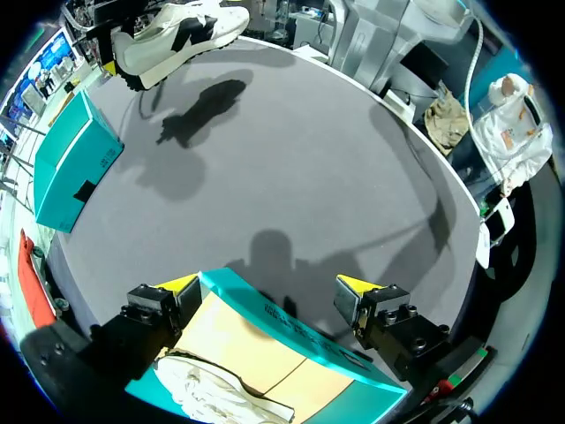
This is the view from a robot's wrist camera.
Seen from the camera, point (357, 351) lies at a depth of 0.271 meters.
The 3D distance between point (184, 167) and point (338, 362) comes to 0.417 meters.
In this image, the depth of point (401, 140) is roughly 0.412 meters.
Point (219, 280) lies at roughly 0.189 meters from the camera.
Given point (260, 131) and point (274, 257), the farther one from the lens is point (260, 131).
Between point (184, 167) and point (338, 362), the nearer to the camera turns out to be point (338, 362).
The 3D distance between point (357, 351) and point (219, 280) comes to 0.316 meters.
